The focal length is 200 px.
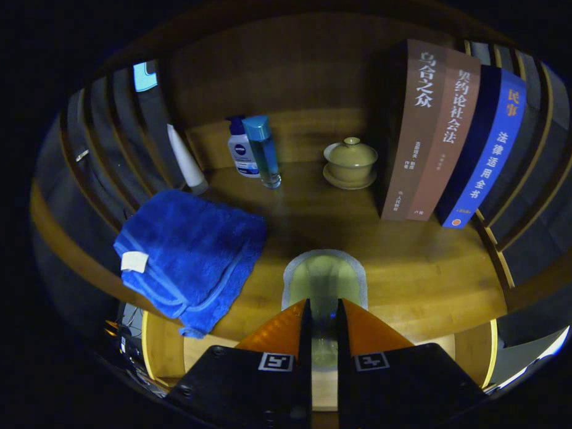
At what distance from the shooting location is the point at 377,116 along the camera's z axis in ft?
0.898

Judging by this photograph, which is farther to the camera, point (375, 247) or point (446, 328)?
point (375, 247)

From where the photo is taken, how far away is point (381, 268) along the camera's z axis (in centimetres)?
20.8

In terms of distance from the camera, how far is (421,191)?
0.201 m

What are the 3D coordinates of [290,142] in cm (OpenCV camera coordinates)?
(0.3, -15.3, 35.3)

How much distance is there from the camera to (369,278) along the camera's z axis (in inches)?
7.98

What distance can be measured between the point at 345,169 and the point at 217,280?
0.234 metres

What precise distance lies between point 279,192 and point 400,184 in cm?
19.5

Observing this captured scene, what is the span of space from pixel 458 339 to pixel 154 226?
0.397 meters

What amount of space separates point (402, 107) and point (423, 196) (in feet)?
0.430

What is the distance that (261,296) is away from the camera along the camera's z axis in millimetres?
214

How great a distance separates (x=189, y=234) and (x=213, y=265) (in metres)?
0.055

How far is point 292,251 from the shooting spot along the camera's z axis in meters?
0.251

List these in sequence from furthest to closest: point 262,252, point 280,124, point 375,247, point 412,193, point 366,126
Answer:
point 280,124, point 366,126, point 262,252, point 375,247, point 412,193

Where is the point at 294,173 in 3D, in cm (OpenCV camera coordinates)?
(1.3, -8.7, 36.9)

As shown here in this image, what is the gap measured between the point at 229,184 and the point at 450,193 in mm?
372

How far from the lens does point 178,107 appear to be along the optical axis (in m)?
0.304

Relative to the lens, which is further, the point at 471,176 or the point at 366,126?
the point at 366,126

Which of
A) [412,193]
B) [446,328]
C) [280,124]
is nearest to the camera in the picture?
[446,328]

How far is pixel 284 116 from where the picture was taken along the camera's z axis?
0.310 meters

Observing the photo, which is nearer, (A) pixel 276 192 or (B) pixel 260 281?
(B) pixel 260 281

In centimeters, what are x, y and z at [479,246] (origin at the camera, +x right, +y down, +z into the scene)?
(26.9, 5.2, 18.3)

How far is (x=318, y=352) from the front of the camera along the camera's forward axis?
0.104 meters
